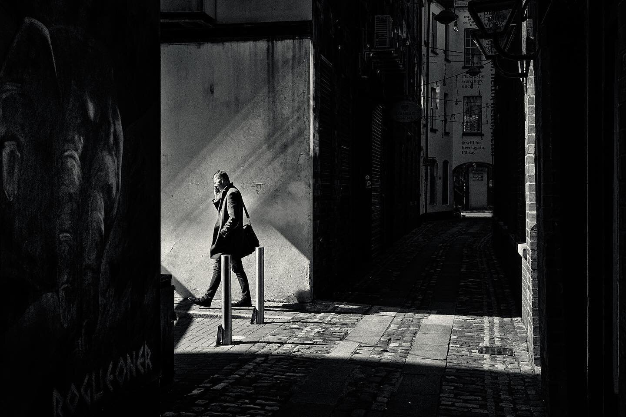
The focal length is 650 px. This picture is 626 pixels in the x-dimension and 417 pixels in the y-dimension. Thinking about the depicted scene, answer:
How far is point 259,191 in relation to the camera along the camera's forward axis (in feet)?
32.8

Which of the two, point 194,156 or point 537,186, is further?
point 194,156

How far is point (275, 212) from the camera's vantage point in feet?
32.6

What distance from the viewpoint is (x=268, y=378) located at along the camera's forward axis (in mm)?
5926

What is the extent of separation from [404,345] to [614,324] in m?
3.52

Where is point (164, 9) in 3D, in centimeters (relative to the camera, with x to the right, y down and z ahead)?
(-219, -294, 966)

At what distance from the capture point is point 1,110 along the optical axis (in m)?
2.72

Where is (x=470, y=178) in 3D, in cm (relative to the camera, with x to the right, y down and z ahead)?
(1022, -194, 4259)

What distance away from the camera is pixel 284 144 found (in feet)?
32.3

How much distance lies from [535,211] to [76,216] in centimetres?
429

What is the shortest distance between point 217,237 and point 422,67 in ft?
72.6

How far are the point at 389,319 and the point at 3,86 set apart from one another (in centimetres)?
681

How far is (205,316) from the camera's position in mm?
9008

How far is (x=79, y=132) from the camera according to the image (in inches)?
131

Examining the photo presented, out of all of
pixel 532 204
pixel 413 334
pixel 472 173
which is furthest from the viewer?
pixel 472 173

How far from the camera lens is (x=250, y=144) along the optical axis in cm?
993

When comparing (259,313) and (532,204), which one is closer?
(532,204)

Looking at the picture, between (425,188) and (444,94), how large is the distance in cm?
697

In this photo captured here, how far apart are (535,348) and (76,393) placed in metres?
4.49

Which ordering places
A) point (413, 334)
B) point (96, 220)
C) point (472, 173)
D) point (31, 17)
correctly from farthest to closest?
point (472, 173), point (413, 334), point (96, 220), point (31, 17)

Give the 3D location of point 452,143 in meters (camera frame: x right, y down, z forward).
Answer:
(7.94, -3.68, 37.31)

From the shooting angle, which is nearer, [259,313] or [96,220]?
[96,220]

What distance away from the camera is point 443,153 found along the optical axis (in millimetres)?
35594
